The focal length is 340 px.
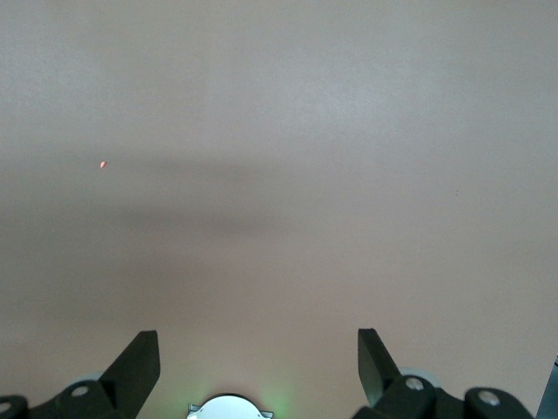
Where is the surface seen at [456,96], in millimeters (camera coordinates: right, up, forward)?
(306, 194, 577)

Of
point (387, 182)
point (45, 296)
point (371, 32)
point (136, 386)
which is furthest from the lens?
point (45, 296)

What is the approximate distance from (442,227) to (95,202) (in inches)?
25.62

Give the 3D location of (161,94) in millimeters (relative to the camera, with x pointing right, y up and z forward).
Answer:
(-202, 198, 581)

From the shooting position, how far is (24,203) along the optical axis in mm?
630

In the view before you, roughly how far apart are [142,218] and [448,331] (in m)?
0.650

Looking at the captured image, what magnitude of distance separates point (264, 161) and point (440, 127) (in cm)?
31.5

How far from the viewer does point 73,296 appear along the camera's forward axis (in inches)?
26.61

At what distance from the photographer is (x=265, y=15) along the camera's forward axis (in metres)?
0.550

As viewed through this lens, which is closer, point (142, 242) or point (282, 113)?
point (282, 113)

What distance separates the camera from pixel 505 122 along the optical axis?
23.07 inches

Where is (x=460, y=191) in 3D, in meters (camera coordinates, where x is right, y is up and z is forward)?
(0.333, 0.034, 0.616)

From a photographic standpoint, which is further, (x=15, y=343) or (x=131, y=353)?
(x=15, y=343)

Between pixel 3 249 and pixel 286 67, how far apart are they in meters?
0.637

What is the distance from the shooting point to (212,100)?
0.583 m

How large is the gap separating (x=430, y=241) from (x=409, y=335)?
20.5 cm

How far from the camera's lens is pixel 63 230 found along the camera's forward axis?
64.2 cm

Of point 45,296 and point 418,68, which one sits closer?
point 418,68

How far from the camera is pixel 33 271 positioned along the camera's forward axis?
0.663 metres

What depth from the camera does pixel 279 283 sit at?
0.665 metres

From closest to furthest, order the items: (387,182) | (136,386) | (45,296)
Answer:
1. (136,386)
2. (387,182)
3. (45,296)

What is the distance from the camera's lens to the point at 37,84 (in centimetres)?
57.9

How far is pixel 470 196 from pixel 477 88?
0.189m
